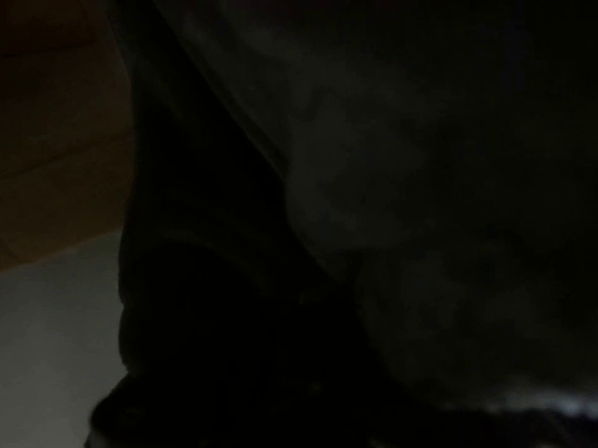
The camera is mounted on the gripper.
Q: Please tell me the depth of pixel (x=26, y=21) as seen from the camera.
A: 30.2 in.
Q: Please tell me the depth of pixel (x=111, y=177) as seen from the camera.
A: 33.5 in.
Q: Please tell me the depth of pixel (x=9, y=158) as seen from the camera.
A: 31.5 in.
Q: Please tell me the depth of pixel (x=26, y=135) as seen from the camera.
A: 32.0 in.
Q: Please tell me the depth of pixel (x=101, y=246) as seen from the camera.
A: 44.8 in.
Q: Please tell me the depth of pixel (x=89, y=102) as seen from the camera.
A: 32.9 in.
